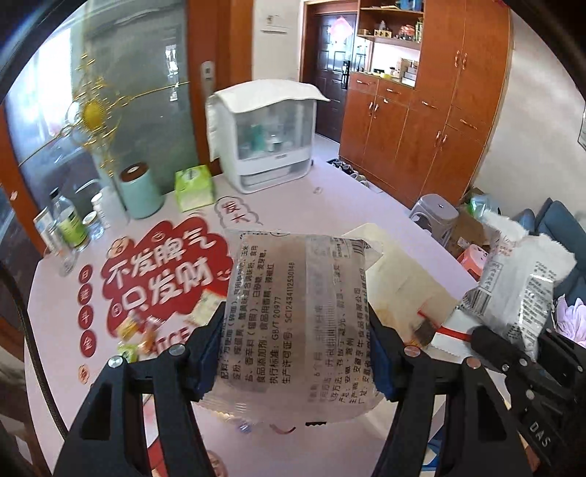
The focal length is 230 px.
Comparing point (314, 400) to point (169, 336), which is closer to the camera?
point (314, 400)

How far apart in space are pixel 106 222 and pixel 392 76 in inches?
84.53

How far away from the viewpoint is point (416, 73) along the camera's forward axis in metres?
1.14

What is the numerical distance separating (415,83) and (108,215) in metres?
2.02

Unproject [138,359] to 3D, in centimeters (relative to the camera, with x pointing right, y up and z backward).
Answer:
(-26.5, -19.2, -29.1)

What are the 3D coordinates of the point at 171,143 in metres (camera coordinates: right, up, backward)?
(-0.367, 0.320, -0.562)

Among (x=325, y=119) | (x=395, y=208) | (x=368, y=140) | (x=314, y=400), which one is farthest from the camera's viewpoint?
(x=325, y=119)

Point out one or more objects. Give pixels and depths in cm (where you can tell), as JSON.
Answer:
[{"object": "white cabinet box", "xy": [271, 139], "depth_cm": 54.4}, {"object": "green tissue pack", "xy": [194, 187], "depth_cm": 52.8}, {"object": "mint canister", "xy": [141, 191], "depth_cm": 48.3}, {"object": "clear snack packet", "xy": [297, 312]}]

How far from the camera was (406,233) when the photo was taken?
0.54m

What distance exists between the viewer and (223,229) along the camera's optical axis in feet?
1.70

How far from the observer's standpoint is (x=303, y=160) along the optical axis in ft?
2.03

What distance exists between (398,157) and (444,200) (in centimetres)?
65.6

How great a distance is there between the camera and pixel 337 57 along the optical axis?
6.670 feet

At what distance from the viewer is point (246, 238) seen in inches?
4.70

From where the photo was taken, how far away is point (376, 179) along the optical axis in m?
2.02

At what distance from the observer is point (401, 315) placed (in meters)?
0.38

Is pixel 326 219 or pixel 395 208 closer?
pixel 326 219

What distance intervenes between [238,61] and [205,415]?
2.687 ft
